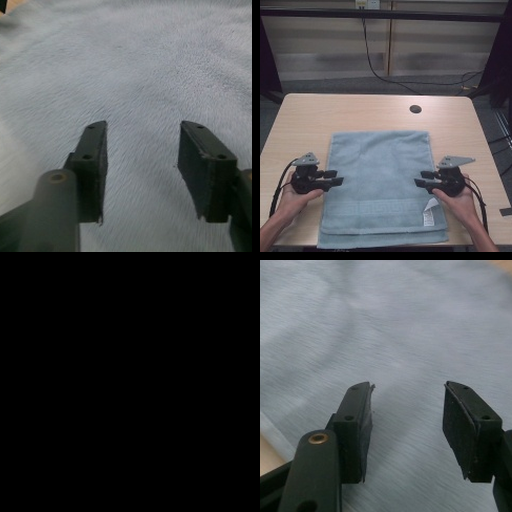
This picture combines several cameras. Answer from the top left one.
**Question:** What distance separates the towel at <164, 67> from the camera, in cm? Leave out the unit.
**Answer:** 22.2

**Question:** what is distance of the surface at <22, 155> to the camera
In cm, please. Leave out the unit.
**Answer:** 19.1

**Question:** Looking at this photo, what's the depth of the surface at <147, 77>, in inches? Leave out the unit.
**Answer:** 8.6

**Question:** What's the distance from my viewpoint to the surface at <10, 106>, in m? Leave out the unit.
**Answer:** 0.227

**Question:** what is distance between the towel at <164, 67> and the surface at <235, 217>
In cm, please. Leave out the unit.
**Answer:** 17.2

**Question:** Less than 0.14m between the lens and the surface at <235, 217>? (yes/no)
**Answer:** yes

